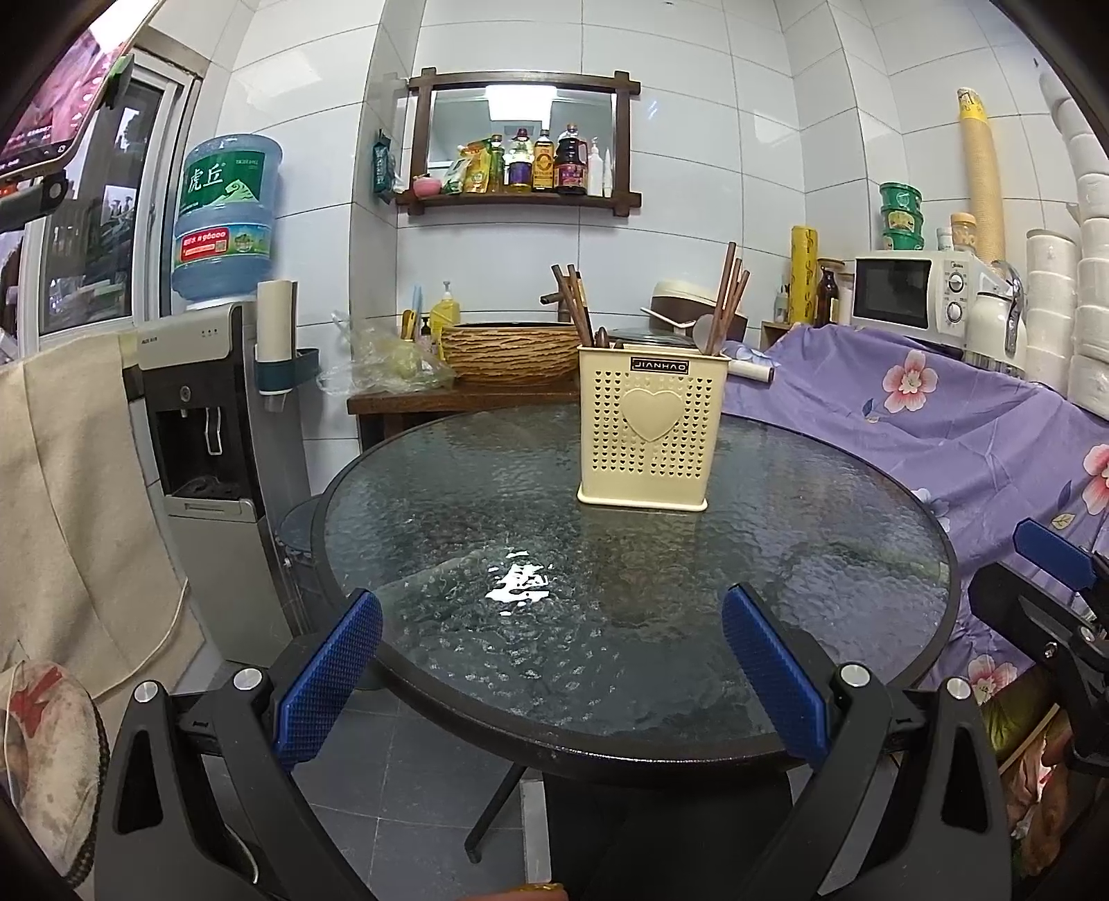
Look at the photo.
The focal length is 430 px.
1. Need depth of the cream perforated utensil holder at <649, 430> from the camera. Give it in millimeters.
390 mm.
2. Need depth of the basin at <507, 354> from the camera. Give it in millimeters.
940 mm.
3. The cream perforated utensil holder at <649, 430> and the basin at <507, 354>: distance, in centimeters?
62.4 cm.
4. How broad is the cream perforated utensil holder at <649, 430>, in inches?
5.1 in.
